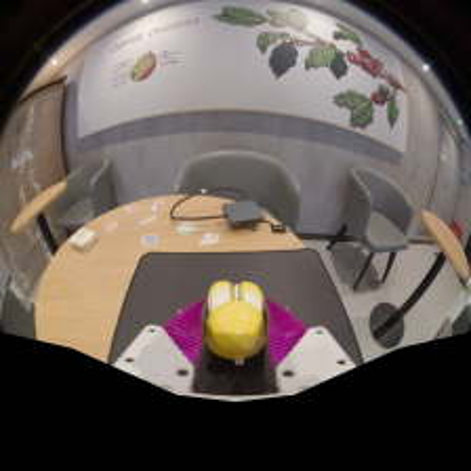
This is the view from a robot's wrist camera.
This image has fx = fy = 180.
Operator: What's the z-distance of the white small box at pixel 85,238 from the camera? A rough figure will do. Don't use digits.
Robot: Eleven inches.
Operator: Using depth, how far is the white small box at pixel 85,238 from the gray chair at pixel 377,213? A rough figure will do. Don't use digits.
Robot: Seventy-two inches.
